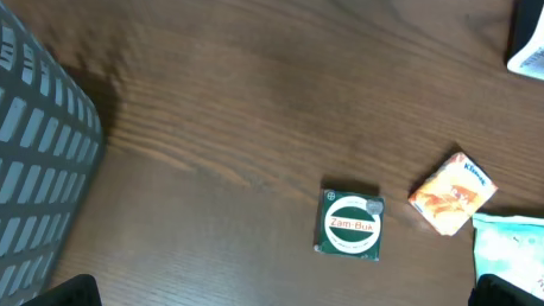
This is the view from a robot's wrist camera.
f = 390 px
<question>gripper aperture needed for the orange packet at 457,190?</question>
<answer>approx. 3in</answer>
